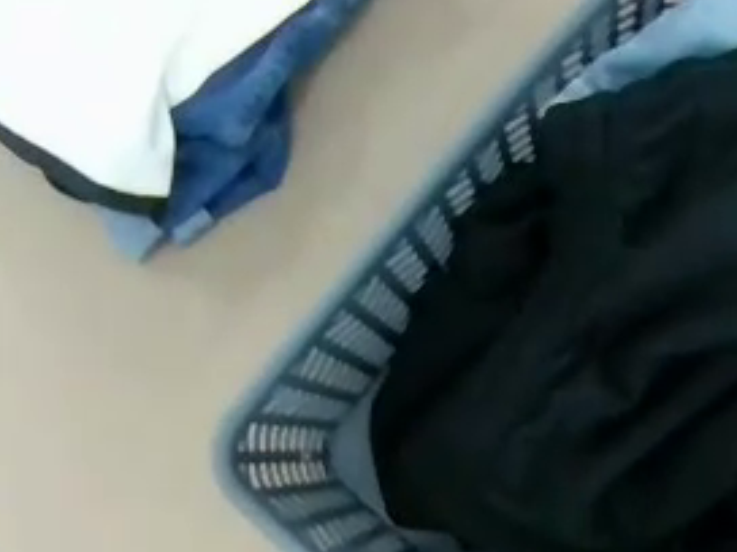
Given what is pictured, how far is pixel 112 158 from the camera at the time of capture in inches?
17.60

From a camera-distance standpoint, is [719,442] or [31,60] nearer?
[719,442]

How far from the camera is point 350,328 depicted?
0.39 m

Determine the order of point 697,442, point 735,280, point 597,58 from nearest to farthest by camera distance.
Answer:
point 735,280, point 697,442, point 597,58

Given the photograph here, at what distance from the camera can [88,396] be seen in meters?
0.50

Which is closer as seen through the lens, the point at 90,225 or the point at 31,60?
the point at 31,60

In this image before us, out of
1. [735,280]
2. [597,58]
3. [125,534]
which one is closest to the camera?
[735,280]

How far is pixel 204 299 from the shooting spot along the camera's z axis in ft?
1.64

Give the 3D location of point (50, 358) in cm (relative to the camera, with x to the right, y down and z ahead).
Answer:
(-17.1, 4.1, 51.0)

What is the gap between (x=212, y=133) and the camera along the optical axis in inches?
18.32

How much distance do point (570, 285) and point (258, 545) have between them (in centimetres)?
22.0

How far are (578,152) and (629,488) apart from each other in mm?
120

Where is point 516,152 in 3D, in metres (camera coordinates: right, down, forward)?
(0.058, -0.050, 0.389)

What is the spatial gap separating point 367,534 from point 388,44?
0.25 meters

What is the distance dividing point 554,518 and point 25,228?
340 mm

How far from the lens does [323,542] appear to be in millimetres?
365

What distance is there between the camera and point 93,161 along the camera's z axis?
44.8 centimetres

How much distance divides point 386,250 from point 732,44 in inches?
6.19

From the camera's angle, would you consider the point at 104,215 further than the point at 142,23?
Yes

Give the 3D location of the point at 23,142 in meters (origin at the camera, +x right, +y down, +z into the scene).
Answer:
(-0.170, -0.067, 0.463)

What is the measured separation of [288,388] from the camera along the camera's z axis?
14.76 inches

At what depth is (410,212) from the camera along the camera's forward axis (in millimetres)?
360

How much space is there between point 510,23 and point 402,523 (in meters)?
0.26
